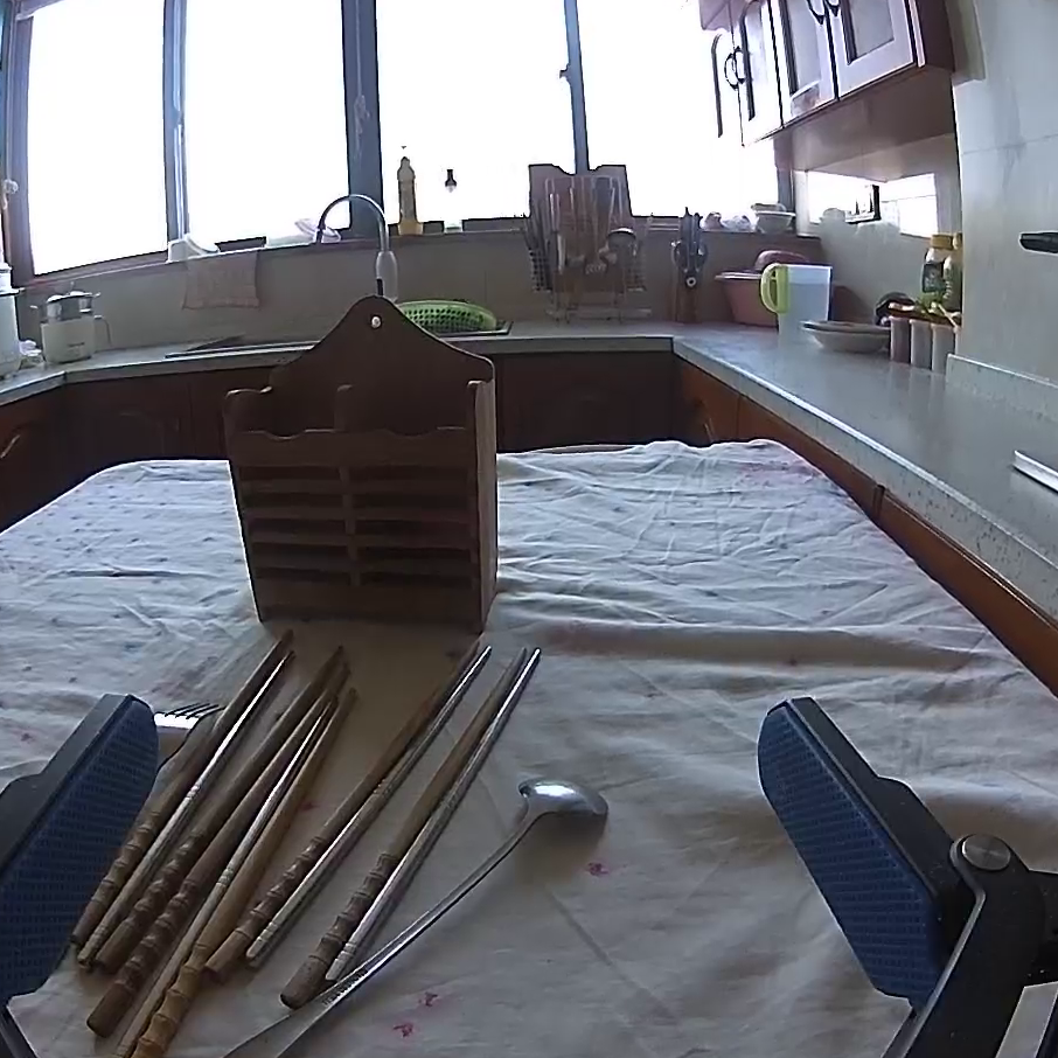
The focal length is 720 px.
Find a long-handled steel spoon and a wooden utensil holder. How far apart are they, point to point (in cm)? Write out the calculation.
Long-handled steel spoon: at (430, 917), depth: about 20.4 cm
Wooden utensil holder: at (368, 496), depth: about 38.7 cm
Gap across the image: about 14.0 cm
Depth gap = 38.7 - 20.4 = 18.3 cm
Total distance = sqrt(gap across the image^2 + depth gap^2) = sqrt(14.0^2 + 18.3^2) = 23.0 cm
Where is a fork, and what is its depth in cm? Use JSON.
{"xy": [187, 718], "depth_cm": 31.9}
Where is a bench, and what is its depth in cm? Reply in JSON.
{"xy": [733, 625], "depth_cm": 37.8}
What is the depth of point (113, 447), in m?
1.59
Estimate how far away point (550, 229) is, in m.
1.69
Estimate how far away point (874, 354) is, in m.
1.11
